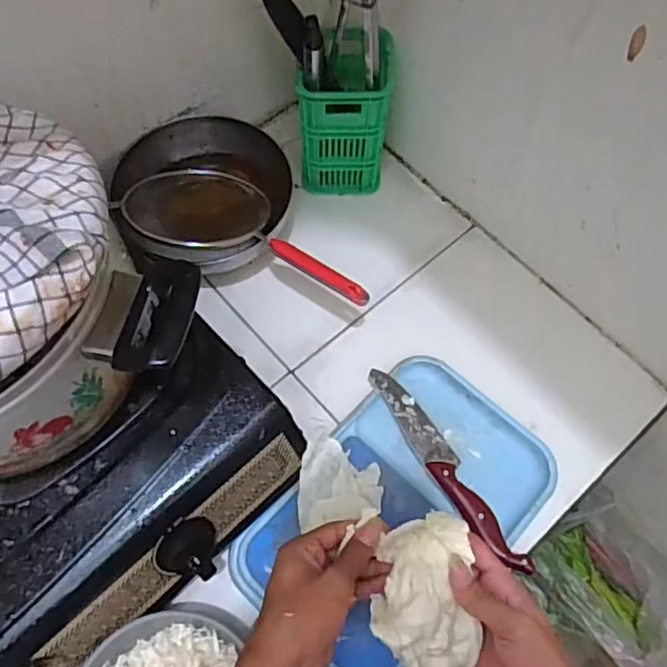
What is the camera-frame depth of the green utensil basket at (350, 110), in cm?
71.3
